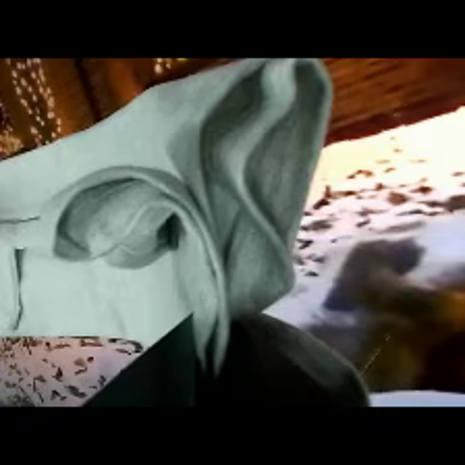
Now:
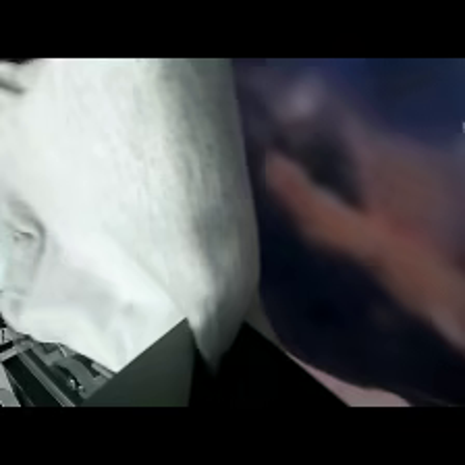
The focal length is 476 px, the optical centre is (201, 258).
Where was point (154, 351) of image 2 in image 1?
on the gripper
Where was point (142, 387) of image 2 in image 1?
on the gripper
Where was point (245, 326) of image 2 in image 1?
on the gripper
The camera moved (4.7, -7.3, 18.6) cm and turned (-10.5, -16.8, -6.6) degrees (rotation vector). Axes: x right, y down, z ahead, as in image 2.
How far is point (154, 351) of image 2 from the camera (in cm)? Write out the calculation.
In image 1: it moves with the camera, so can't triangulate
Estimated depth ≈ 12.3 cm
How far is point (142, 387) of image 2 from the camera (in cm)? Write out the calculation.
In image 1: it moves with the camera, so can't triangulate
Estimated depth ≈ 10.2 cm
